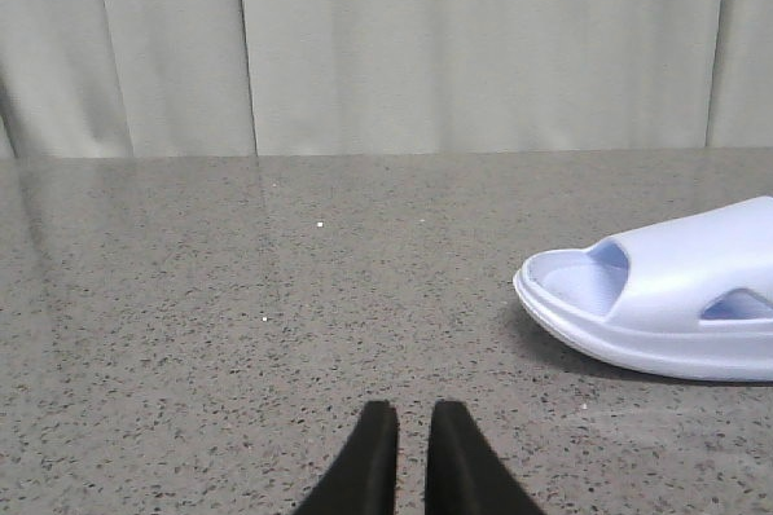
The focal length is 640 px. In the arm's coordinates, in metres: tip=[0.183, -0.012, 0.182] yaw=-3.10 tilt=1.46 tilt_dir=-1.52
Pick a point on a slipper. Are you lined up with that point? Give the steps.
Slipper: at (699, 291)
Spot straight below the gripper: below the image
Error right in the image ≈ 0.118 m
Error up in the image ≈ 0.141 m
Image right, in the arm's axes = (cos(yaw), sin(yaw)) = (cos(-3.10), sin(-3.10)) = (-0.999, -0.042)
Image up, in the arm's axes = (-sin(yaw), cos(yaw)) = (0.042, -0.999)
Move = error right · image right + error up · image up = 0.118 · (-0.999, -0.042) + 0.141 · (0.042, -0.999) = (-0.112, -0.146) m
Goal = tip + move = (0.183, -0.012) + (-0.112, -0.146) = (0.071, -0.158) m
Distance to move = √((-0.112)² + (-0.146)²) = 0.184 m
Lined up (within 0.02 m)? 0.184 ≥ 0.02, so no
